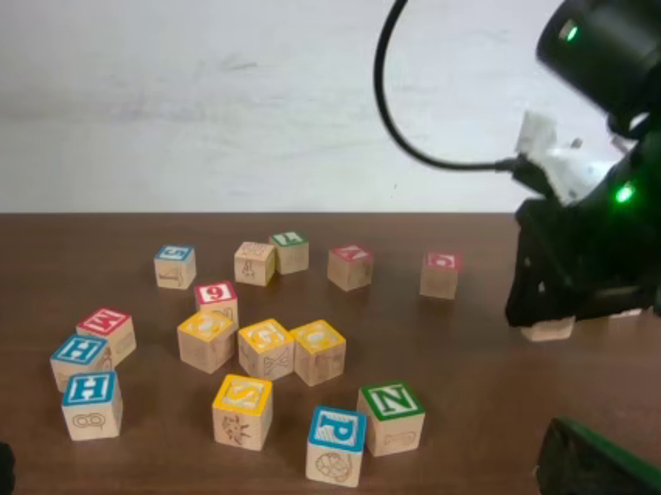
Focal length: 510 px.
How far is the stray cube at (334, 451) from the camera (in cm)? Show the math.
Actual span ≈ 4.1 cm
Edges: (330, 483), (341, 410)
Span in pixels = √((341 − 330)² + (483 − 410)²) = 74 px
Depth = focal length × actual span ÷ span in pixels = 510 × 4.1 ÷ 74 = 28.3 cm
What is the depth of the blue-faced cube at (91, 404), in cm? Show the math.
Actual span ≈ 3.9 cm
Edges: (89, 375), (95, 438)
Span in pixels = √((95 − 89)² + (438 − 375)²) = 63 px
Depth = focal length × actual span ÷ span in pixels = 510 × 3.9 ÷ 63 = 31.6 cm
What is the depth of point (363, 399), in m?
0.31
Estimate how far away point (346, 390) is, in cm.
35.2
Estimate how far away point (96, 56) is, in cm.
54.6
